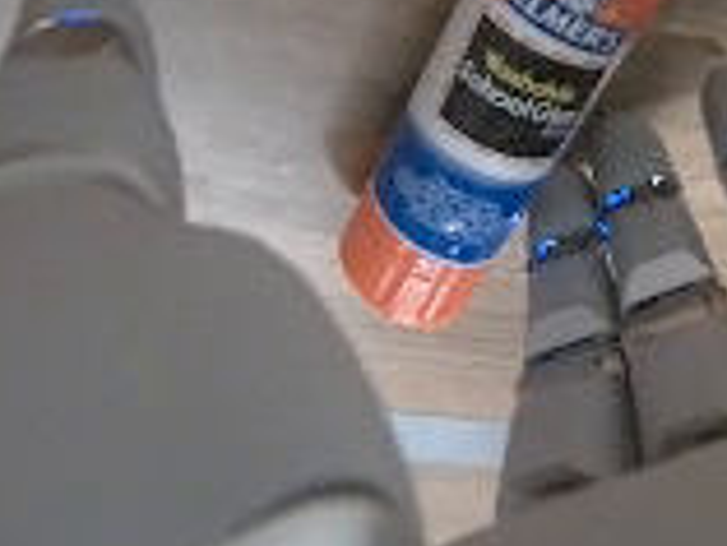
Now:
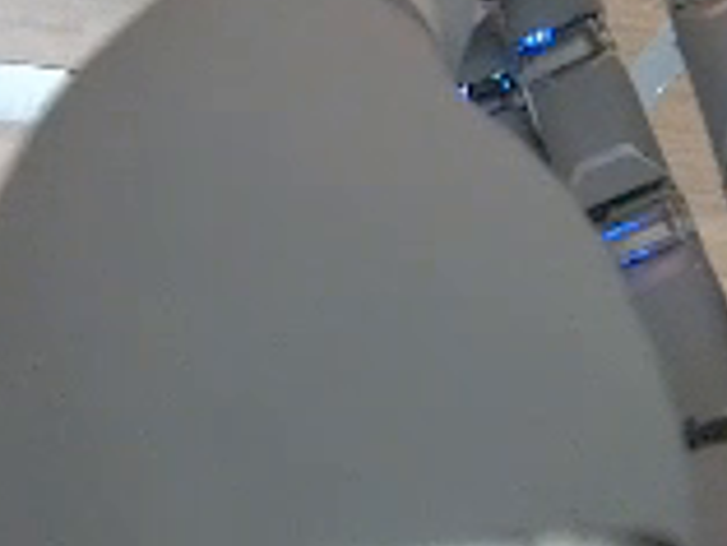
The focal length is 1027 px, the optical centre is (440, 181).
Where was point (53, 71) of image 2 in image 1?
hidden
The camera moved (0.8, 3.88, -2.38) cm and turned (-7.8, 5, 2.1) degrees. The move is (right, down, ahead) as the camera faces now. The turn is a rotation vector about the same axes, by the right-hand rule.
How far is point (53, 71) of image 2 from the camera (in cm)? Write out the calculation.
Same point in image 1: hidden, so can't triangulate
Depth by eye ~ 24.5 cm
